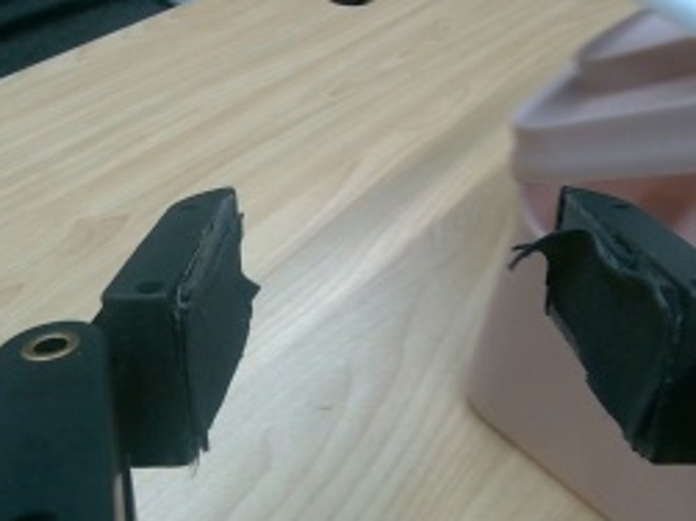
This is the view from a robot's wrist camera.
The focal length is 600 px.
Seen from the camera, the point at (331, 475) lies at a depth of 26.2 centimetres.
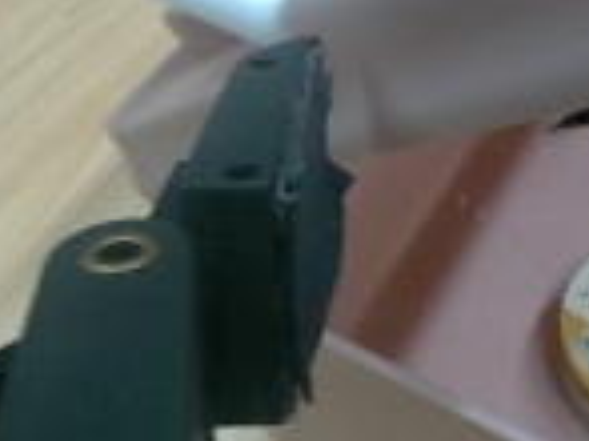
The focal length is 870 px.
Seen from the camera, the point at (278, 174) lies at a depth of 7.9 centimetres.
